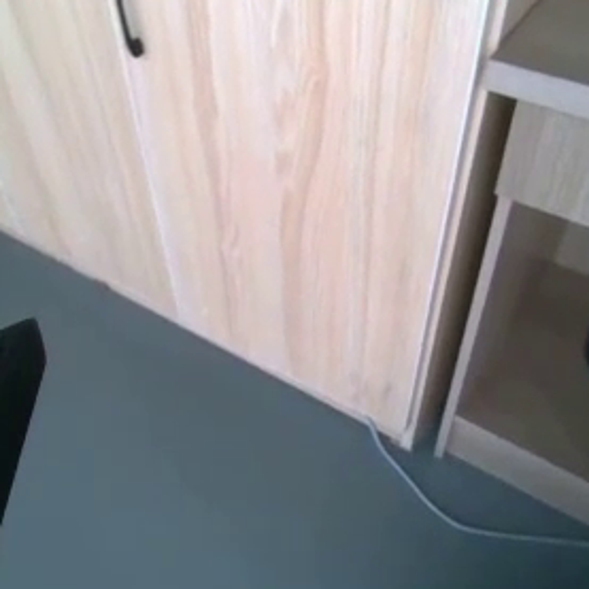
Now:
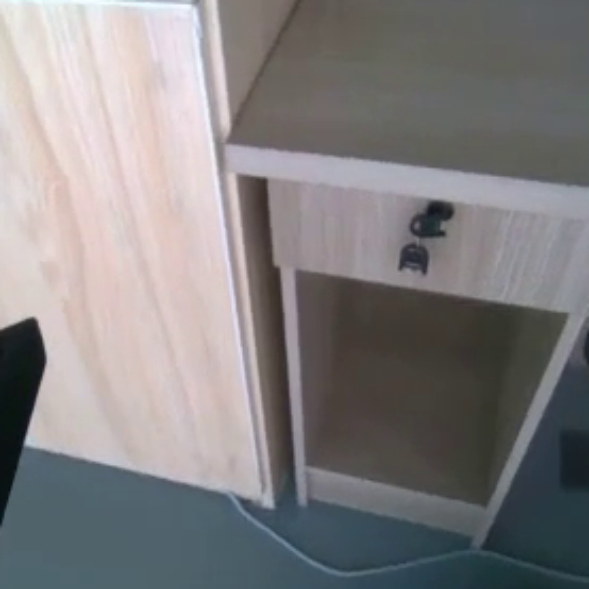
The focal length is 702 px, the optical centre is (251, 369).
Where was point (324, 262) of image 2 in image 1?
[545, 196]
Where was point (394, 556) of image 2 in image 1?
[516, 527]
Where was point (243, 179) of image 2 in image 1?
[493, 98]
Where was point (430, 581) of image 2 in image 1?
[547, 560]
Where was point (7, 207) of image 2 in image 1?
[266, 91]
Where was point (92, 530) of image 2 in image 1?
[237, 425]
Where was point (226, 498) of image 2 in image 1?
[367, 429]
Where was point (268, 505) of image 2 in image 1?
[406, 445]
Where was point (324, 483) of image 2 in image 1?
[465, 436]
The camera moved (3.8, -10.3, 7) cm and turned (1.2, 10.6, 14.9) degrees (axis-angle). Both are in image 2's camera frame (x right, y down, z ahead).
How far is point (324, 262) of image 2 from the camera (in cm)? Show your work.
In image 1: (545, 196)
Lens distortion: small
Without the rotation = (545, 196) rotated by (-1.2, -10.6, -14.9) degrees = (354, 170)
Parallax in y = 170 - 262 = -92 px
Pixels from centre = 170 - 369 = -199 px
Depth = (focal length * move down - pixels from centre * move ahead) / parallax = (702 * (-10.3) - (-199) * 7) / (-92) = (-7230.6 - (-1393)) / (-92) = -5837.6 / (-92) = 63.5 cm
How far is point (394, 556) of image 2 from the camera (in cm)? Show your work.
In image 1: (516, 527)
Lens distortion: small
Without the rotation = (516, 527) rotated by (-1.2, -10.6, -14.9) degrees = (409, 480)
Parallax in y = 480 - 556 = -76 px
Pixels from centre = 480 - 369 = 111 px
Depth = (focal length * move down - pixels from centre * move ahead) / parallax = (702 * (-10.3) - 111 * 7) / (-76) = (-7230.6 - 777) / (-76) = -8007.6 / (-76) = 105.4 cm
